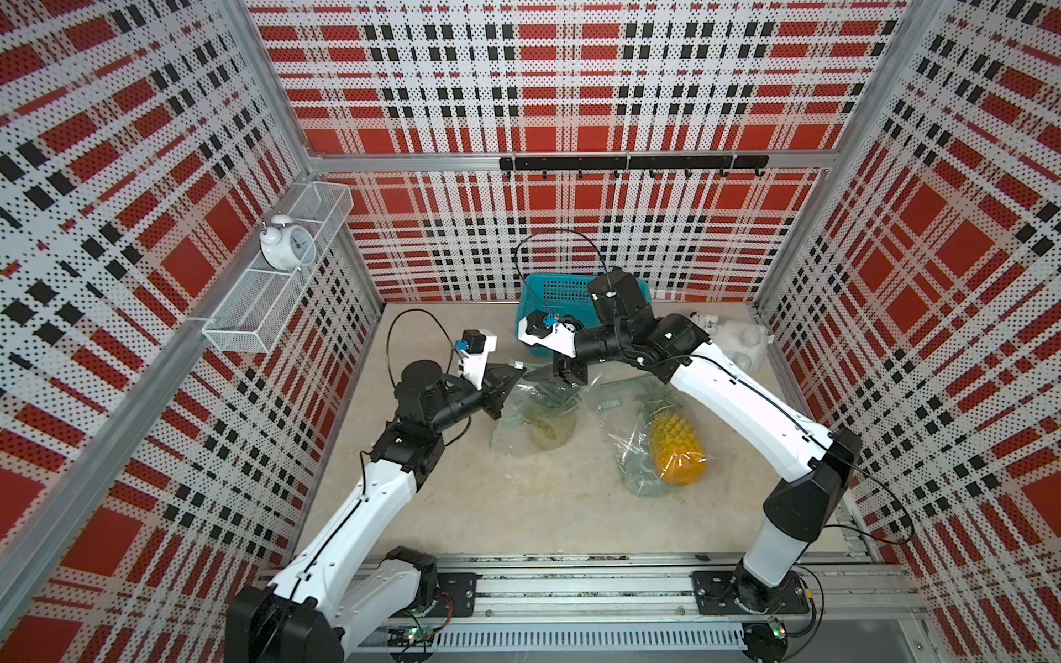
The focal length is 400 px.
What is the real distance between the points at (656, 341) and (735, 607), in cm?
56.4
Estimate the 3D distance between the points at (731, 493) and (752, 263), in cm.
65.8
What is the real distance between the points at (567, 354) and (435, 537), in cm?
51.0
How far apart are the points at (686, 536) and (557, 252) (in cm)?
77.5
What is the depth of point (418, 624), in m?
0.704
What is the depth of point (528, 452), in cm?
89.7
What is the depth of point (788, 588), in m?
0.749
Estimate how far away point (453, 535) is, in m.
0.819
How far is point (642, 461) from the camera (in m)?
0.916
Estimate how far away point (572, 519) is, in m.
0.838
